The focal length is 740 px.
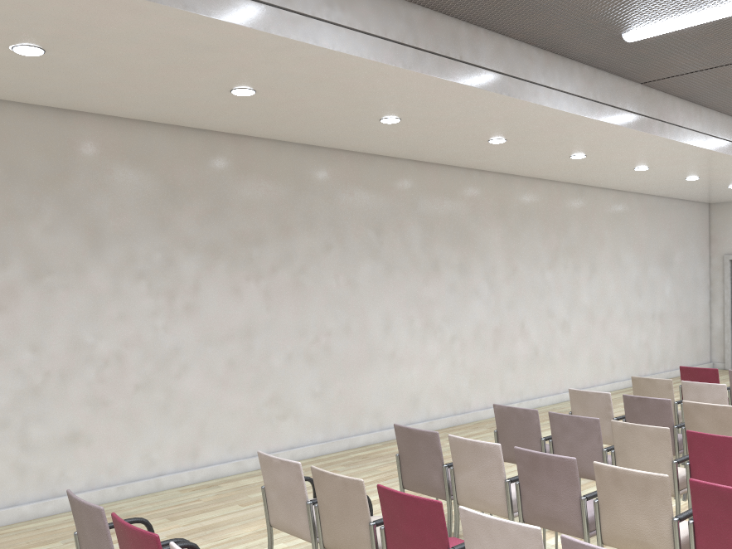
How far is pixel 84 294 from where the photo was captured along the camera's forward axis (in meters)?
6.50

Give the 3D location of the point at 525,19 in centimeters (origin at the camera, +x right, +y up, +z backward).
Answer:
(126, 200, -585)

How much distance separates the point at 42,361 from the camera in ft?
20.5

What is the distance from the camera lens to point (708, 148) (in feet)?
29.7

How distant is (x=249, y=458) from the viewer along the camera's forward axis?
765cm

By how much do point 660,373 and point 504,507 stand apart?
10319 millimetres

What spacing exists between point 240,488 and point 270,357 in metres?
1.49

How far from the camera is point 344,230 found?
28.4 feet

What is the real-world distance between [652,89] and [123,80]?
554cm

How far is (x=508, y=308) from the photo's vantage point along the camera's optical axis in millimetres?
10843

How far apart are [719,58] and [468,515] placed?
5554mm

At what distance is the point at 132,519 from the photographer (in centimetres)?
407

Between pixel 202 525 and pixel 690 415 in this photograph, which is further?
pixel 690 415

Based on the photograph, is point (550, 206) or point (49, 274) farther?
point (550, 206)

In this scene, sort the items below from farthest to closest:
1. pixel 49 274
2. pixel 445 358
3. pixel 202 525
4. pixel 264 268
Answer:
pixel 445 358
pixel 264 268
pixel 49 274
pixel 202 525

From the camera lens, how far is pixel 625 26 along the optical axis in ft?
19.9

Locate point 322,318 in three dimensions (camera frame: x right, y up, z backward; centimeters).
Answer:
(-49, -51, -840)

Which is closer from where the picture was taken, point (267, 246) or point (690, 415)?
point (690, 415)

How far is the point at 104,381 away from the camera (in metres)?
6.61

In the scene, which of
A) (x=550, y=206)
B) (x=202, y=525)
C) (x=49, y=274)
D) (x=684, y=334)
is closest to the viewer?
(x=202, y=525)

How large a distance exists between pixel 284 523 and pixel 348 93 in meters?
3.40

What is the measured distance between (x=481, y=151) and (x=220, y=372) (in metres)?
4.04

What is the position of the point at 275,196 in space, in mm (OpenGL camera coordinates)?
(-981, 848, -7973)
